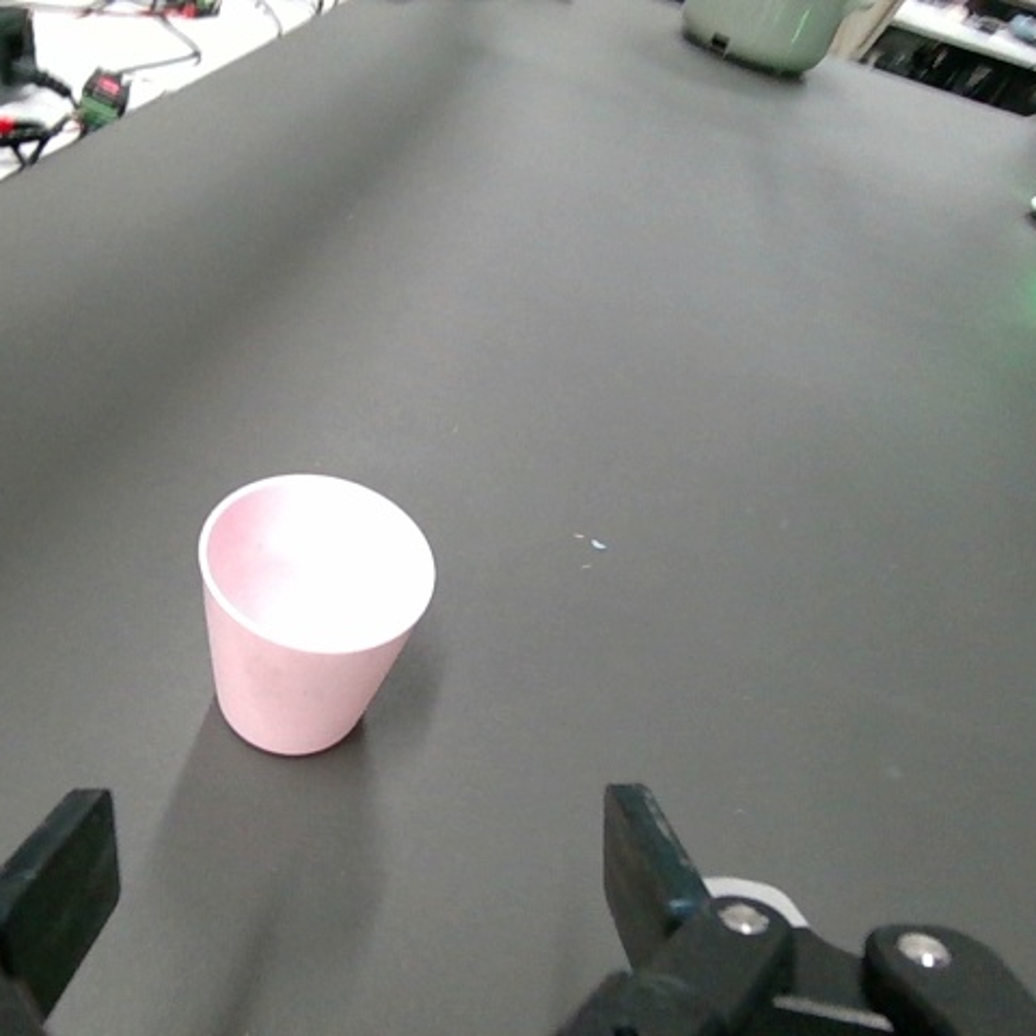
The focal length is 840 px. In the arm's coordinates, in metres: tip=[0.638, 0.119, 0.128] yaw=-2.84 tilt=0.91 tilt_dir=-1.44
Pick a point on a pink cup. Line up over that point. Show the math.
Pink cup: at (316, 570)
Going straight down, the gripper lands at: (302, 1028)
Error right in the image ~ -0.011 m
Error up in the image ~ 0.140 m
Image right, in the arm's axes = (cos(yaw), sin(yaw)) = (cos(-2.84), sin(-2.84)) = (-0.955, -0.297)
Image up, in the arm's axes = (-sin(yaw), cos(yaw)) = (0.297, -0.955)
Move = error right * image right + error up * image up = -0.011 * (-0.955, -0.297) + 0.140 * (0.297, -0.955) = (0.052, -0.130) m
New position = tip + move = (0.638, 0.119) + (0.052, -0.130) = (0.690, -0.011) m
Distance to move = sqrt(0.052**2 + (-0.130)**2) = 0.140 m
Lined up to begin with (within 0.02 m)? 0.140 >= 0.02, so no
